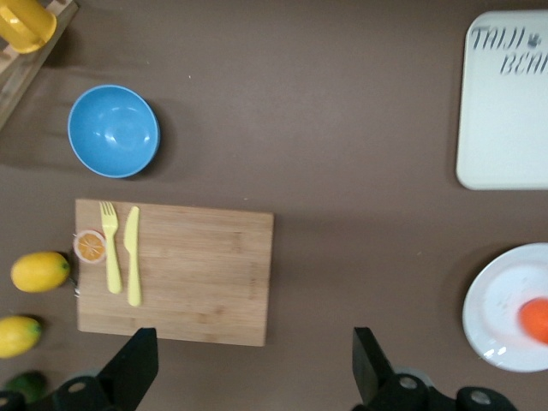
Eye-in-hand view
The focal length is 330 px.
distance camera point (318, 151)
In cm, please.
54.4 centimetres.
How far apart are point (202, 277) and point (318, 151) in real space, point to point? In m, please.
0.290 metres.
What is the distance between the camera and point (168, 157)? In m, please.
0.550 metres.
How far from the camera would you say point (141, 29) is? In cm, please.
52.0 centimetres.
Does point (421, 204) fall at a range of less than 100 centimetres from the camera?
Yes.
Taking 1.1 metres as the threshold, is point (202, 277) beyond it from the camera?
No.
